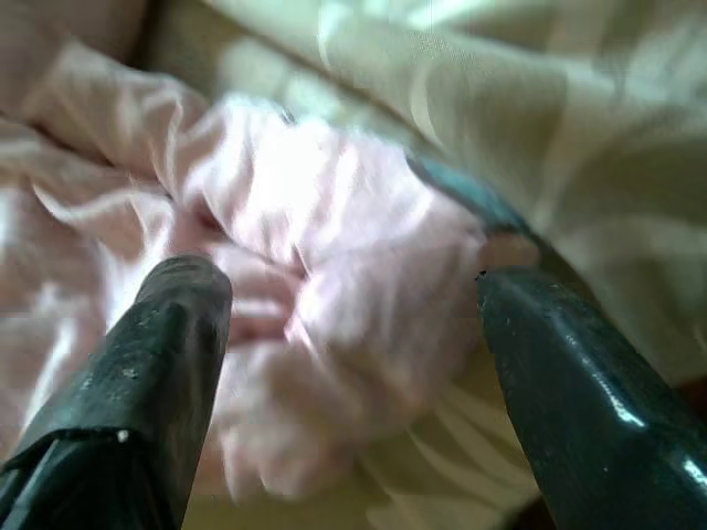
Query: How much greater is the camera distance to the spot at pixel (x=336, y=50) than to the spot at pixel (x=581, y=268), in cm? Answer in JSON.
Result: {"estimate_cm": 3.1}
Query: How much greater is the camera distance to the spot at pixel (x=199, y=223) than to the spot at pixel (x=168, y=379), in cm? Answer in JSON.
Result: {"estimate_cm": 9.2}
Query: How much greater is the camera distance to the spot at pixel (x=231, y=31) than to the spot at pixel (x=672, y=188), in cm? Answer in JSON.
Result: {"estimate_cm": 7.4}
